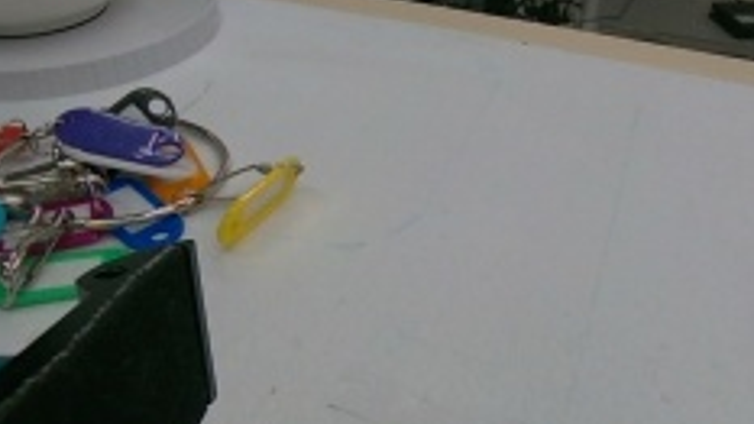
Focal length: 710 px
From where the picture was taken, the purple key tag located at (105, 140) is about 26.7 cm away.
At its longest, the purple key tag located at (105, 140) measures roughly 4.8 cm.
